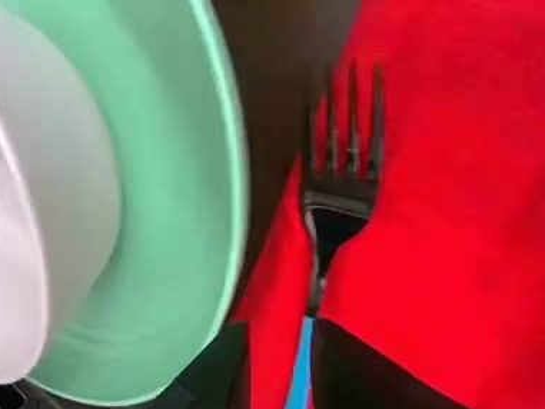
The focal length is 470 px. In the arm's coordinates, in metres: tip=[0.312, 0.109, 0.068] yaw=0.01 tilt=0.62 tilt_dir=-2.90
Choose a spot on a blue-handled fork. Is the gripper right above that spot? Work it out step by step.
Blue-handled fork: at (336, 215)
Where the gripper would land: (377, 238)
Error right in the image ≈ -0.015 m
Error up in the image ≈ 0.005 m
Image right, in the arm's axes = (cos(yaw), sin(yaw)) = (cos(0.01), sin(0.01)) = (1.000, 0.010)
Image up, in the arm's axes = (-sin(yaw), cos(yaw)) = (-0.010, 1.000)
Move = error right × image right + error up × image up = -0.015 × (1.000, 0.010) + 0.005 × (-0.010, 1.000) = (-0.015, 0.005) m
New position = tip + move = (0.312, 0.109) + (-0.015, 0.005) = (0.297, 0.114) m
Length of the move = √((-0.015)² + 0.005²) = 0.016 m
Lined up (within 0.02 m)? 0.016 < 0.02, so yes
